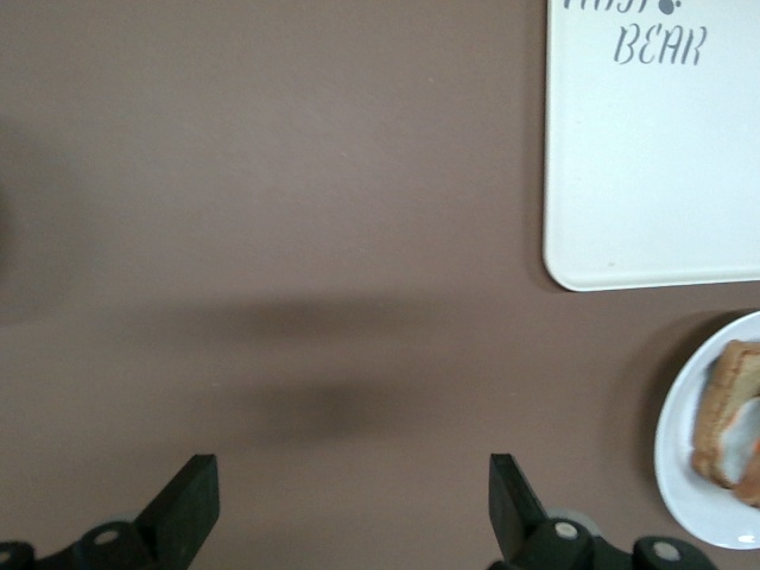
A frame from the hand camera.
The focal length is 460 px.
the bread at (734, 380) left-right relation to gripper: right
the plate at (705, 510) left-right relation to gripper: right
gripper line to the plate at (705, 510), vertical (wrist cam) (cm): 16.5 down
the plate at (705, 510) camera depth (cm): 42.5
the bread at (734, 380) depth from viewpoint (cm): 37.8
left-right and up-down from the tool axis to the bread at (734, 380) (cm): 30.1 right, then 3.1 down
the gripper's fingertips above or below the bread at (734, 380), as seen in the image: below
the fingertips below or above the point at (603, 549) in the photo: above
